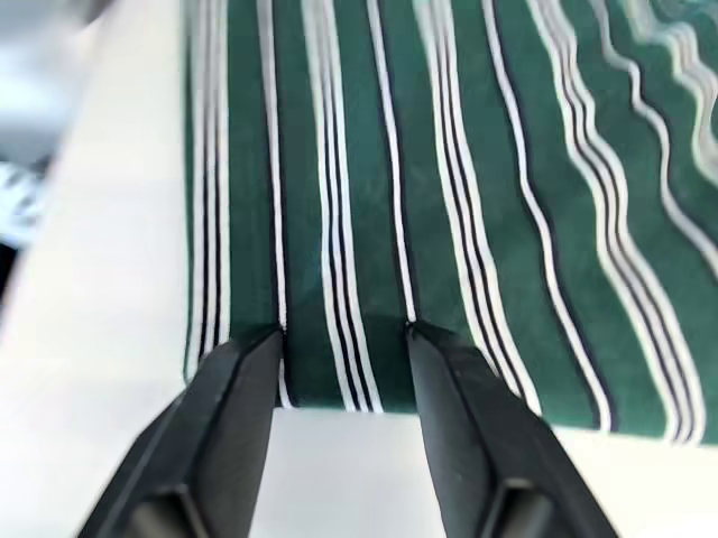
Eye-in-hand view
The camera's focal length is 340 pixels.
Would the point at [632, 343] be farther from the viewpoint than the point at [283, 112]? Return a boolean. False
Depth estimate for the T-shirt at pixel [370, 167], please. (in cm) 11.5
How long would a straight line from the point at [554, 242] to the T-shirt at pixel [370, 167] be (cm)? 6.4
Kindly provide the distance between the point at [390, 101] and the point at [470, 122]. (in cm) 2.9
